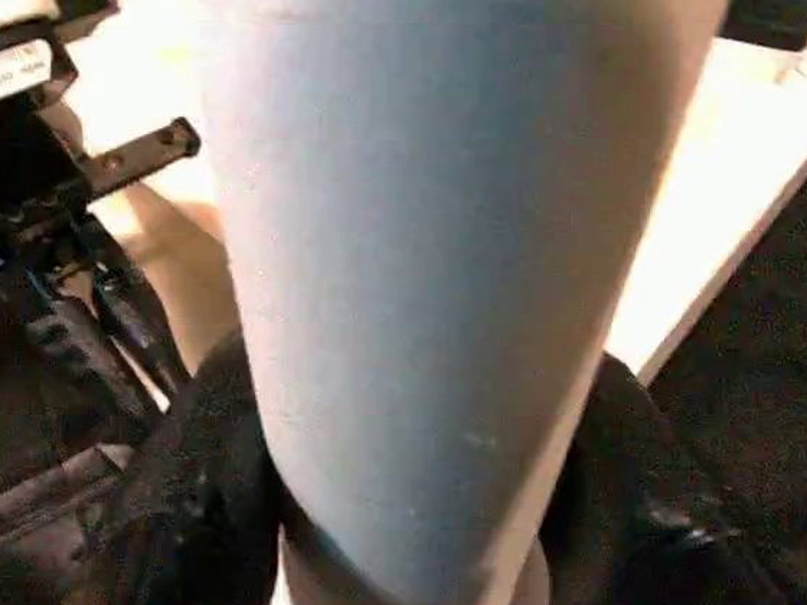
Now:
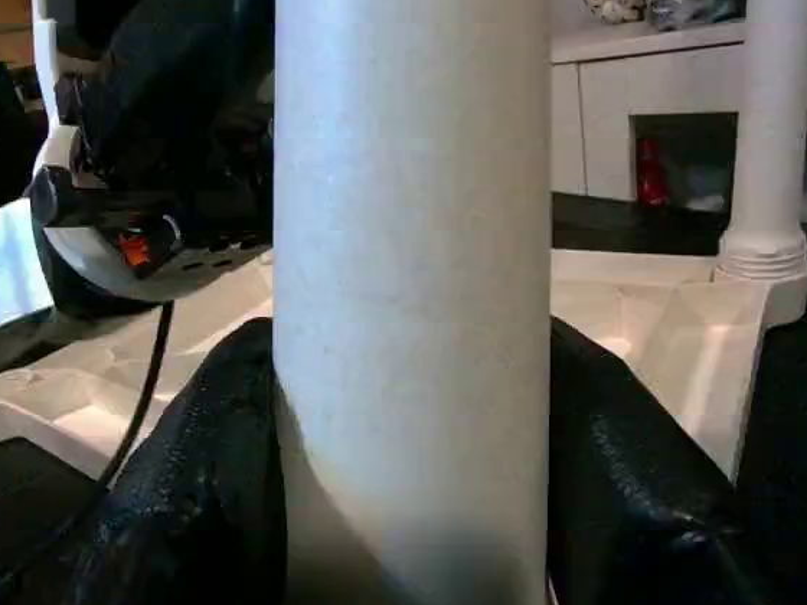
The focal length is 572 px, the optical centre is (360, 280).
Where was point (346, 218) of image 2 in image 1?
moved
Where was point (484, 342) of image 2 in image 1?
moved
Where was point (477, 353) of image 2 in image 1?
moved
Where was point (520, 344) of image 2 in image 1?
moved
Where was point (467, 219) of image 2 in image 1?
moved
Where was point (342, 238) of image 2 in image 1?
moved
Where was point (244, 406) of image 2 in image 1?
on the gripper
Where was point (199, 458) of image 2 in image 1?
on the gripper
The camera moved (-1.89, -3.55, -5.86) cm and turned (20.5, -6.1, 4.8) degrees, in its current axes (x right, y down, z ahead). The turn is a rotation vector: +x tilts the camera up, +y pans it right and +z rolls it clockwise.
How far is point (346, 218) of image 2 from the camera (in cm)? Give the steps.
Same point in image 1: it moved, so can't triangulate
Depth by eye ≈ 6.9 cm
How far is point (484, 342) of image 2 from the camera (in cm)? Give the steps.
Same point in image 1: it moved, so can't triangulate
Depth by eye ≈ 6.9 cm
